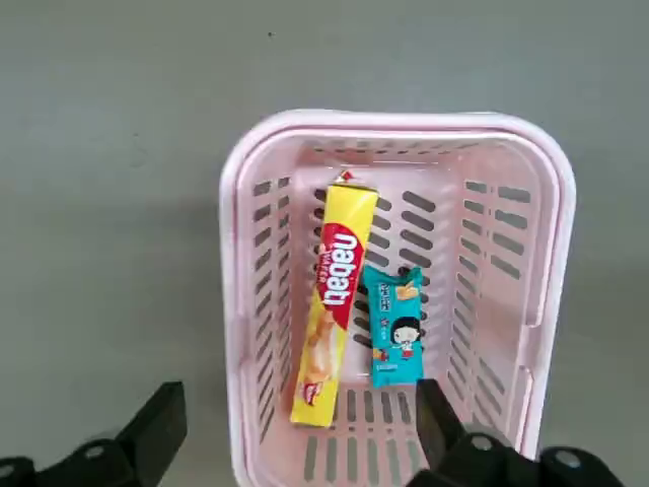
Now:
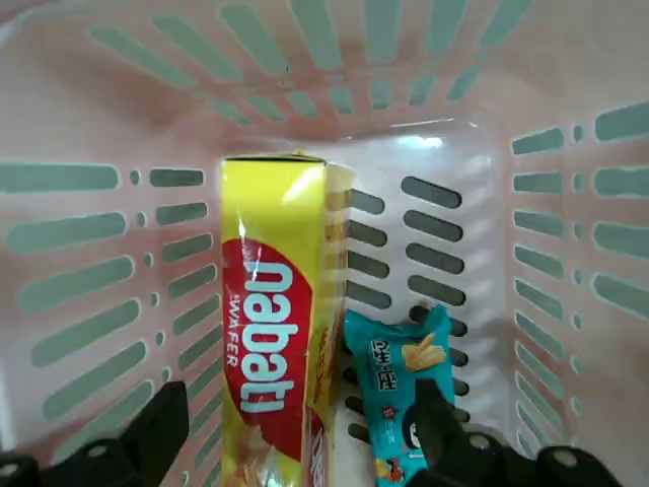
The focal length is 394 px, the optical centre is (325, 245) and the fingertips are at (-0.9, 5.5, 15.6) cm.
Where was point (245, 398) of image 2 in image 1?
[327, 297]
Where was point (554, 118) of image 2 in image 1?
[484, 178]
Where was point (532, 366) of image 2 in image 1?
[462, 301]
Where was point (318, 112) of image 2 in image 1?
[365, 152]
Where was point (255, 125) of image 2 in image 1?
[324, 153]
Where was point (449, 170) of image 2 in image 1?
[430, 190]
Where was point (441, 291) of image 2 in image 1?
[418, 259]
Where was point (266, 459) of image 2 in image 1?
[332, 327]
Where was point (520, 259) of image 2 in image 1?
[462, 244]
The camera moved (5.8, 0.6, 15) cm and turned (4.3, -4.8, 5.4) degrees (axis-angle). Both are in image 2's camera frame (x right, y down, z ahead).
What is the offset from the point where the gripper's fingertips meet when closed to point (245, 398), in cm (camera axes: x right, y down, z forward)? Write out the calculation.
Same point in image 1: (327, 297)
Lens distortion: small
With the camera's turn undone = (327, 297) rotated by (-4.3, 4.8, -5.4) degrees = (367, 326)
Disparity in x = 367 − 245 = 122 px
Pixels from centre = 367 − 325 = 42 px
Depth = (focal length × move right − pixels from centre × move ahead) / disparity = (394 × 5.8 − 42 × 15) / 122 = (2285.2 − 630) / 122 = 1655.2 / 122 = 13.6 cm
Right of the camera = (x − centre x) × depth / focal length = (245 − 325) × 13.6 / 394 = -2.8 cm
Down from the camera = (y − centre y) × depth / focal length = (398 − 245) × 13.6 / 394 = 5.3 cm
From the fingertips = (right, down, depth) − fingertips = (-2.8, 5.3, 13.6) − (-0.9, 5.5, 15.6) = (-1.9, -0.2, -2.0) cm
Is that point where the fingertips would close? yes
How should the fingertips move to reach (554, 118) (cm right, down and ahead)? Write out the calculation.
Same point in image 1: (484, 178)
Lens distortion: small
With the camera's turn undone = (484, 178) rotated by (-4.3, 4.8, -5.4) degrees = (516, 190)
Disparity in y = 190 − 118 = 72 px
Pixels from centre = 190 − 245 = -55 px
Depth = (focal length × move down − pixels from centre × move ahead) / disparity = (394 × 0.6 − (-55) × 15) / 72 = (236.4 − (-825)) / 72 = 1061.4 / 72 = 14.7 cm
Right of the camera = (x − centre x) × depth / focal length = (554 − 325) × 14.7 / 394 = 8.5 cm
Down from the camera = (y − centre y) × depth / focal length = (118 − 245) × 14.7 / 394 = -4.7 cm
From the fingertips = (right, down, depth) − fingertips = (8.5, -4.7, 14.7) − (-0.9, 5.5, 15.6) = (9.4, -10.2, -0.9) cm
Is that point where the fingertips would close? no
